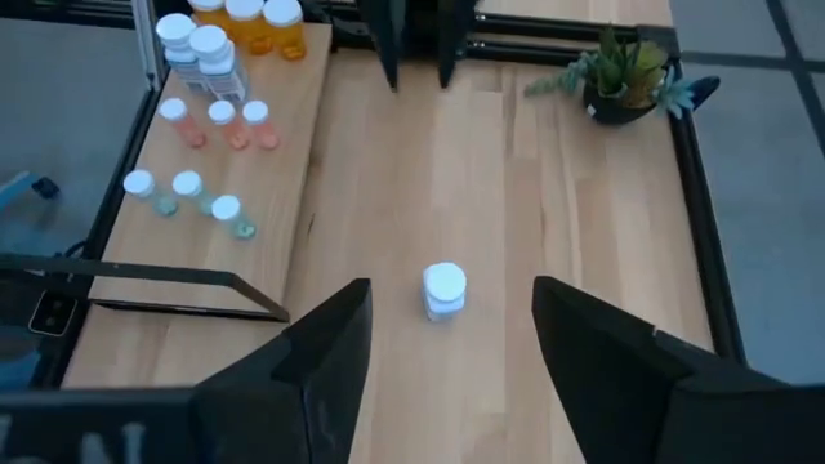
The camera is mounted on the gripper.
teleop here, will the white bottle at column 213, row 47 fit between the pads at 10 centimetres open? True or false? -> True.
